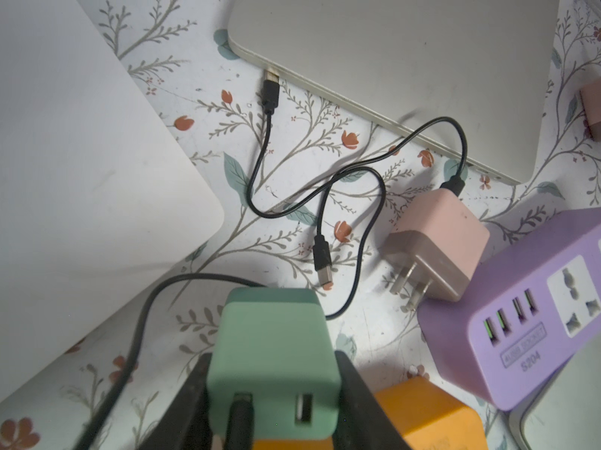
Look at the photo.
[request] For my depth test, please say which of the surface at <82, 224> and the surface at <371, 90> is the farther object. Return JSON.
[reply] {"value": "surface at <371, 90>"}
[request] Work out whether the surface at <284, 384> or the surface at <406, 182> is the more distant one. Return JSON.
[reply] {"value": "surface at <406, 182>"}
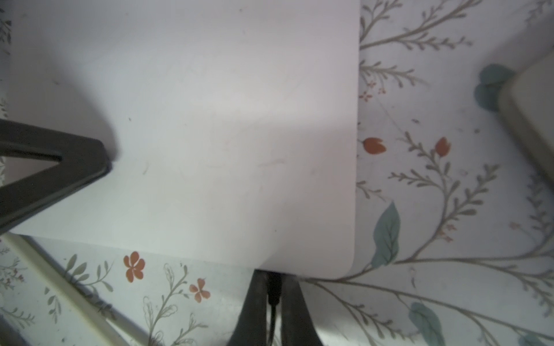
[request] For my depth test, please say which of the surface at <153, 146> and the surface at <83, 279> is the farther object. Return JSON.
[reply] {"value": "surface at <83, 279>"}
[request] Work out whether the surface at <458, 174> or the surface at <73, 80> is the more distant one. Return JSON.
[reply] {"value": "surface at <73, 80>"}
